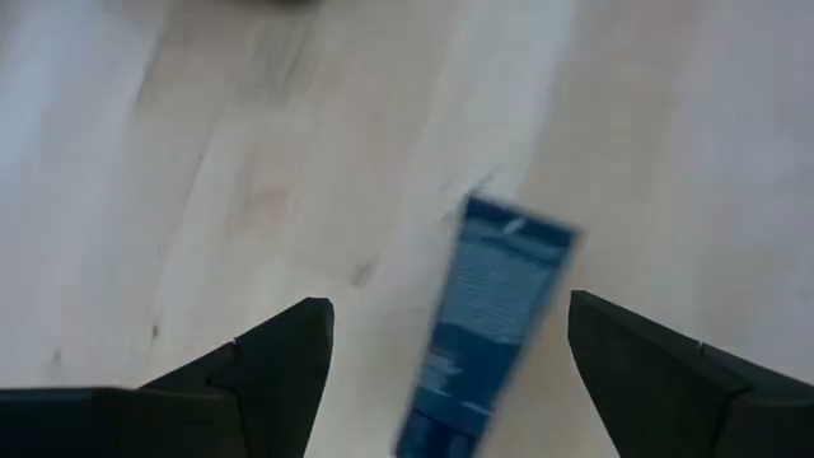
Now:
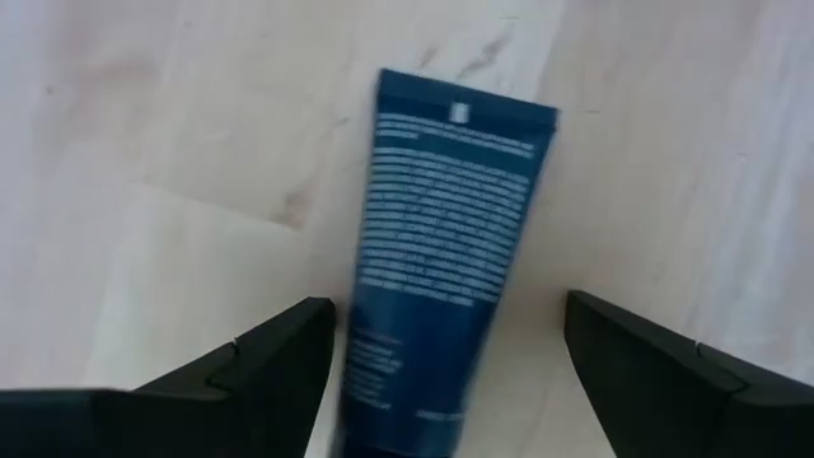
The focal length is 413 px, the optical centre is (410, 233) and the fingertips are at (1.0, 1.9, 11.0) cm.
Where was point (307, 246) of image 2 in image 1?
[369, 300]
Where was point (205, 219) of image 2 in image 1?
[306, 281]
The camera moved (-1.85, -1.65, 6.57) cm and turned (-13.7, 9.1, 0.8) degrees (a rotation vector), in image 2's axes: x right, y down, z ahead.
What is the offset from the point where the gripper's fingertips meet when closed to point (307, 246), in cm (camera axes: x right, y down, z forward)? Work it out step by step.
Same point in image 1: (369, 300)
Lens distortion: small
Corrected for the turn = (369, 300) rotated by (13.7, -9.1, -0.8) degrees = (302, 202)
Shift in y = 202 - 246 = -44 px
Pixels from centre = 202 - 233 = -31 px
Depth = (focal length · move down - pixels from centre · move ahead) / shift = (413 · (-1.65) - (-31) · 6.57) / (-44) = (-681.45 - (-203.67)) / (-44) = -477.78 / (-44) = 10.9 cm
Right of the camera = (x - centre x) · depth / focal length = (307 - 410) · 10.9 / 413 = -2.7 cm
Down from the camera = (y - centre y) · depth / focal length = (246 - 233) · 10.9 / 413 = 0.3 cm
From the fingertips = (right, down, depth) - fingertips = (-2.7, 0.3, 10.9) - (1.0, 1.9, 11.0) = (-3.7, -1.6, -0.1) cm
Would the fingertips close on that exact spot? maybe
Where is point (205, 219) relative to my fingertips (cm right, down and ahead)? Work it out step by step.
Same point in image 1: (306, 281)
Lens distortion: small
Corrected for the turn = (306, 281) rotated by (13.7, -9.1, -0.8) degrees = (232, 183)
Shift in y = 183 - 219 = -36 px
Pixels from centre = 183 - 233 = -50 px
Depth = (focal length · move down - pixels from centre · move ahead) / shift = (413 · (-1.65) - (-50) · 6.57) / (-36) = (-681.45 - (-328.5)) / (-36) = -352.95 / (-36) = 9.8 cm
Right of the camera = (x - centre x) · depth / focal length = (205 - 410) · 9.8 / 413 = -4.9 cm
Down from the camera = (y - centre y) · depth / focal length = (219 - 233) · 9.8 / 413 = -0.3 cm
From the fingertips = (right, down, depth) - fingertips = (-4.9, -0.3, 9.8) - (1.0, 1.9, 11.0) = (-5.9, -2.2, -1.2) cm
Would the fingertips close on that exact spot? no
